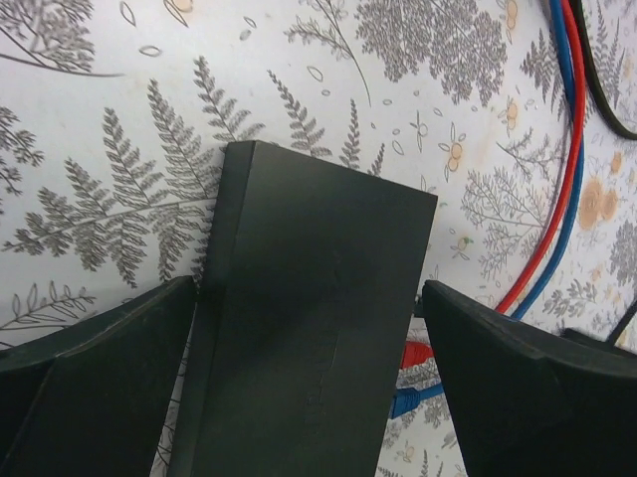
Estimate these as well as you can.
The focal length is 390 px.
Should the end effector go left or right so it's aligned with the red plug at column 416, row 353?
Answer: right
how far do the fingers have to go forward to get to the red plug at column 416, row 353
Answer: Approximately 8 millimetres.
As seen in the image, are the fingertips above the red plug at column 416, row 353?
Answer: Yes.
